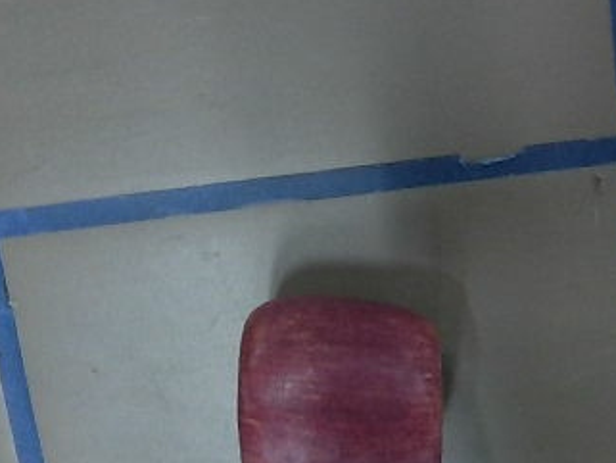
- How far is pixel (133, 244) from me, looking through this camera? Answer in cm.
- about 33.3 cm
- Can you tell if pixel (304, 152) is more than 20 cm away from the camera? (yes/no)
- yes
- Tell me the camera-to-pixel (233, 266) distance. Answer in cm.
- about 32.9 cm
